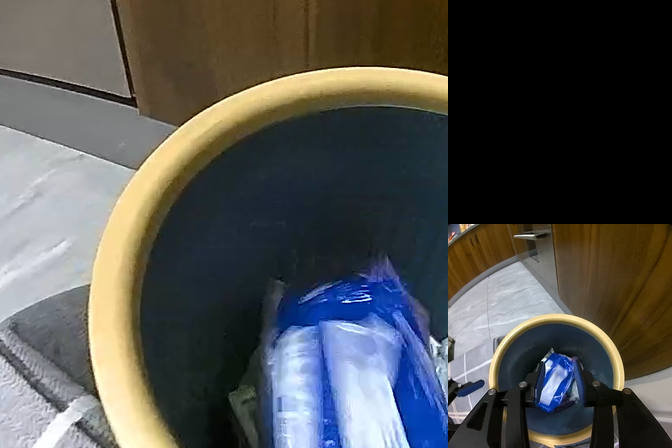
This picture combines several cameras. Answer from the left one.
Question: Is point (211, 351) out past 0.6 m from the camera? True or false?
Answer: False

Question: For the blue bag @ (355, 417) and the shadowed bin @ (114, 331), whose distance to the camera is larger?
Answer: The blue bag is the farther one.

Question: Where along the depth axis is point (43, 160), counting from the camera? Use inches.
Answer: It's 25.7 in away.

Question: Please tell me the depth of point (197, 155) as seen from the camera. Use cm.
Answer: It's roughly 23.6 cm from the lens.

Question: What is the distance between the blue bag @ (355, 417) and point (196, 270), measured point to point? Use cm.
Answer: approx 11.3 cm

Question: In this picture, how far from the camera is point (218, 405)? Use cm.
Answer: Estimated at 30.5 cm.

